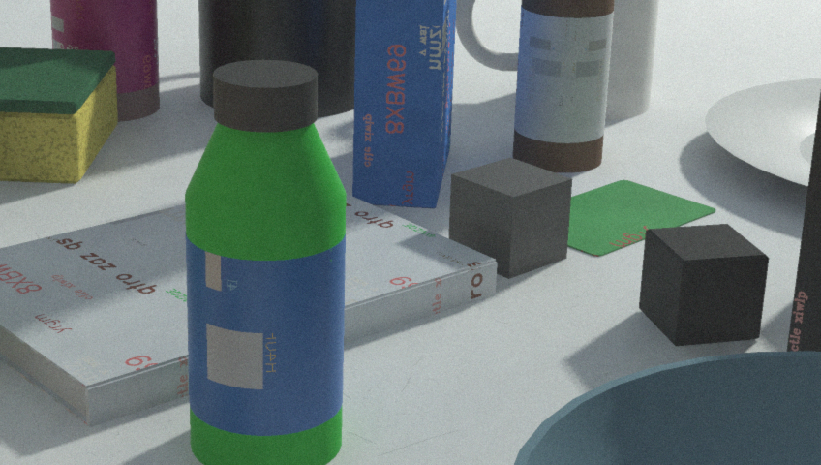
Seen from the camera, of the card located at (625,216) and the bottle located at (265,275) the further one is the card.
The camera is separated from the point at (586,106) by seventy-four centimetres.
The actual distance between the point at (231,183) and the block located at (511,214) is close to nineteen centimetres.
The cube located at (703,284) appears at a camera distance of fifty-six centimetres.
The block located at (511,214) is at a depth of sixty-one centimetres.
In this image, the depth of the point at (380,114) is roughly sixty-eight centimetres.
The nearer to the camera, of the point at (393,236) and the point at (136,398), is the point at (136,398).
